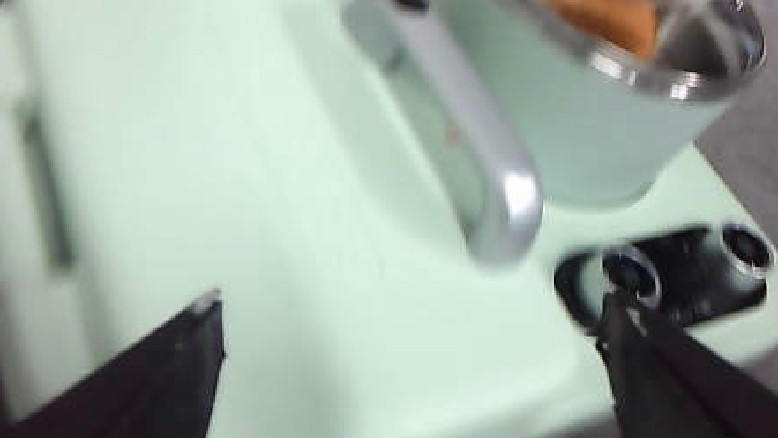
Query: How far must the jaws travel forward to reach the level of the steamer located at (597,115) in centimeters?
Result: 22.0
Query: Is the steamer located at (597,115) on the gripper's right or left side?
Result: right
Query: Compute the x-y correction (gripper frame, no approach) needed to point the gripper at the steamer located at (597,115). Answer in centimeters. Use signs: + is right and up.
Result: 7.8, -4.5
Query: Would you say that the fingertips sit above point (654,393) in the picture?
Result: yes
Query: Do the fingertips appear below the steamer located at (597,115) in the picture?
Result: yes
